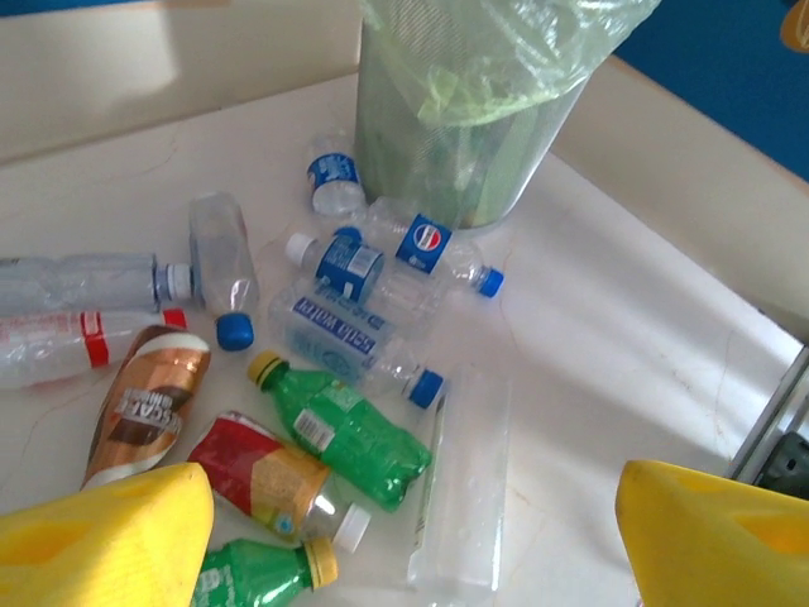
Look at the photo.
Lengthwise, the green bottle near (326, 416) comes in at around 15.6 cm.
